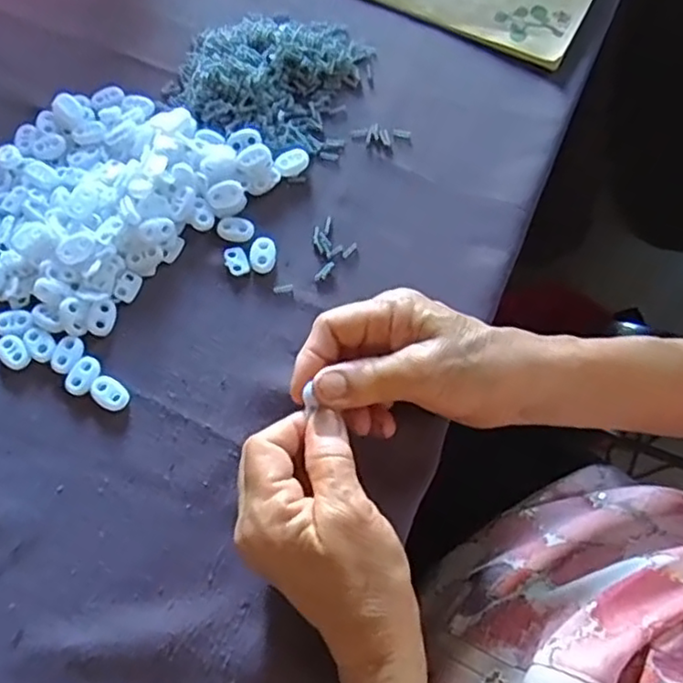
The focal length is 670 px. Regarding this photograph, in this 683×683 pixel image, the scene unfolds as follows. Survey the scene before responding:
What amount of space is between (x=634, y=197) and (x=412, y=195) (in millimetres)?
517

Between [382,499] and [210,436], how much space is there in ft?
0.33

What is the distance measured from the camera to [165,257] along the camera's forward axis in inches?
16.00

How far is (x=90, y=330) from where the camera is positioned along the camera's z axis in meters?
0.38

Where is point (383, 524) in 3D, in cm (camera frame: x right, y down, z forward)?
(1.8, 7.9, 29.1)

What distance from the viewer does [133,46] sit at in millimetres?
475

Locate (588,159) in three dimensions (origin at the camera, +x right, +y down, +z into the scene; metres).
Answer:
(0.295, -0.218, 0.808)

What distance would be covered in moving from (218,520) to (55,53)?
1.138ft

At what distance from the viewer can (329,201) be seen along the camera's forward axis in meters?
0.43

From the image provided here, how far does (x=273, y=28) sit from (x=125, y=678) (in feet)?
1.34

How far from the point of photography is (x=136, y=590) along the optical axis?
33.5 cm

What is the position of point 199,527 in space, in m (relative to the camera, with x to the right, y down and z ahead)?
(-0.074, 0.097, 0.347)

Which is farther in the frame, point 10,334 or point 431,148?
point 431,148

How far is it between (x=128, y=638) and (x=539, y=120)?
0.39m

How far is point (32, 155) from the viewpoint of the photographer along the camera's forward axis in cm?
42.8

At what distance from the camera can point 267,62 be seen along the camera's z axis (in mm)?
445

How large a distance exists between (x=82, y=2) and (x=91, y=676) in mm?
454

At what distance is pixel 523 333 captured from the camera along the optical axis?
1.071ft

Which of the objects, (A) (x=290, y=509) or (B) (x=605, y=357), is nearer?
(A) (x=290, y=509)

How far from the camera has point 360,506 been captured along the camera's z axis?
28.4 cm

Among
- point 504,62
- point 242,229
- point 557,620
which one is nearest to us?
point 557,620

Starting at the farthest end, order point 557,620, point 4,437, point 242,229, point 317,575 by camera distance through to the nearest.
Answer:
1. point 242,229
2. point 4,437
3. point 557,620
4. point 317,575
